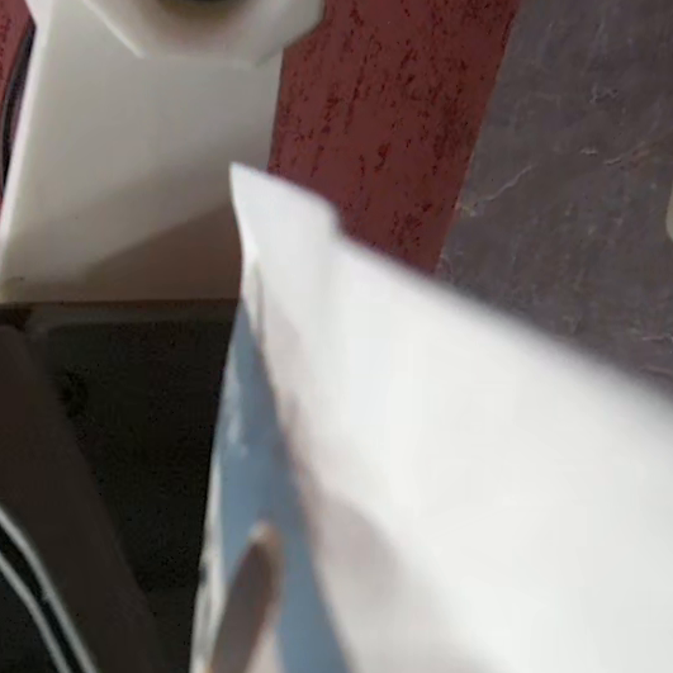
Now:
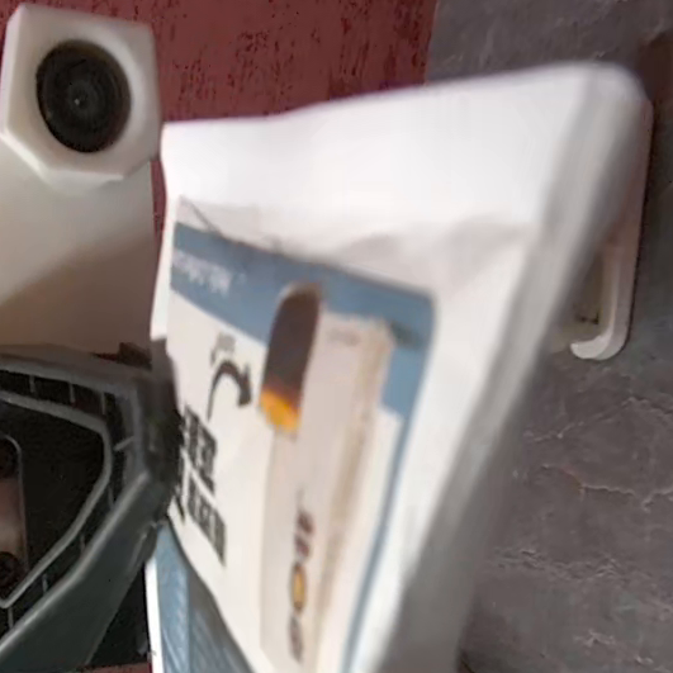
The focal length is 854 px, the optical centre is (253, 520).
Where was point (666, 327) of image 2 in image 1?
out of view
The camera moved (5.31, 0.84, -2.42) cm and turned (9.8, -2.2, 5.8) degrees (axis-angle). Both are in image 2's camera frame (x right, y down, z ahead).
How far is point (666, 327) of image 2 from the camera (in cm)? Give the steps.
In image 1: out of view, so can't triangulate
Depth ≈ 35.4 cm
